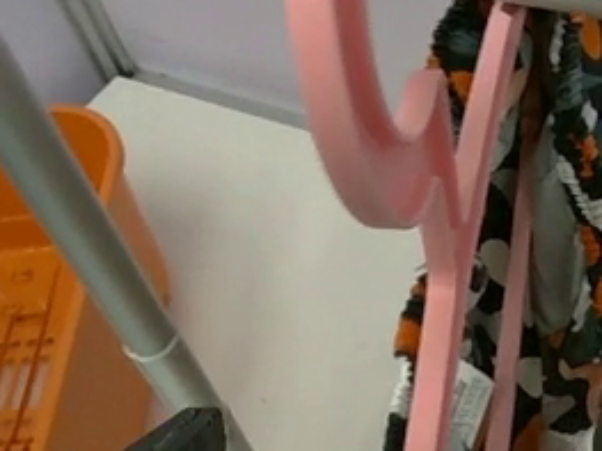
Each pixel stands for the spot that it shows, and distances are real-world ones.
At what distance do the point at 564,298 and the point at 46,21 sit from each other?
2.625 feet

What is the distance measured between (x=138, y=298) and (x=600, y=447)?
8.57 inches

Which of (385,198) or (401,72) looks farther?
(401,72)

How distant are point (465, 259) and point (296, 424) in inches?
19.44

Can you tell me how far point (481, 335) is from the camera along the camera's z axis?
28.1 centimetres

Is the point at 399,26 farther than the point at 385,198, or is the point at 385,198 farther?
the point at 399,26

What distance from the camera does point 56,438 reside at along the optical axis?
0.538 metres

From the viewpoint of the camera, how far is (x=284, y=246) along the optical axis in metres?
0.812

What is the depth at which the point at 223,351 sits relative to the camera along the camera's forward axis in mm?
750

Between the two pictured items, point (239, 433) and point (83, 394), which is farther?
point (83, 394)

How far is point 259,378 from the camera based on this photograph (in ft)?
2.368

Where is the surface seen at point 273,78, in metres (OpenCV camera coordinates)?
(-0.025, -0.145, 0.927)

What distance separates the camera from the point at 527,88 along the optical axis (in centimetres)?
32.2

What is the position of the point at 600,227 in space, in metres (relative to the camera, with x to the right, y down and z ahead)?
(0.103, 0.001, 0.301)

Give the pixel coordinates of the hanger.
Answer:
(426,440)

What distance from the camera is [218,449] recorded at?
148mm

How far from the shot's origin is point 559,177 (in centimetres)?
31.2

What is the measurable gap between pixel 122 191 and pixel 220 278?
5.81 inches
